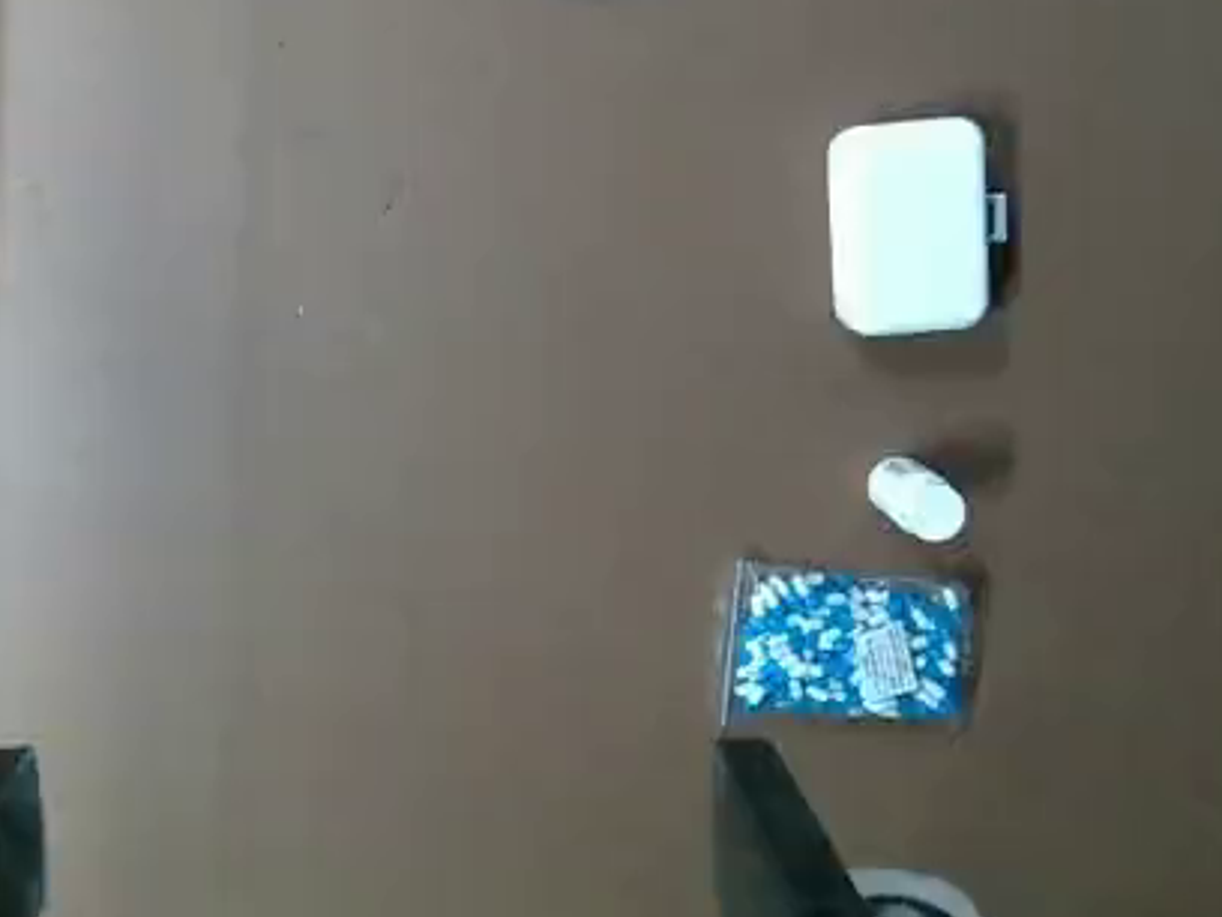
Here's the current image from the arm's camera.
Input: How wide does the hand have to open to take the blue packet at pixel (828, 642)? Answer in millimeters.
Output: About 83 millimeters
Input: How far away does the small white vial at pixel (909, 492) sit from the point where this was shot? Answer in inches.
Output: About 23.8 inches
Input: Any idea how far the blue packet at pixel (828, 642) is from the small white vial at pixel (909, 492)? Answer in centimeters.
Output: About 10.3 centimeters
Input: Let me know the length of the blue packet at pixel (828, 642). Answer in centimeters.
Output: About 13.5 centimeters
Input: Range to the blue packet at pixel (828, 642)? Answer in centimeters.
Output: About 64.8 centimeters
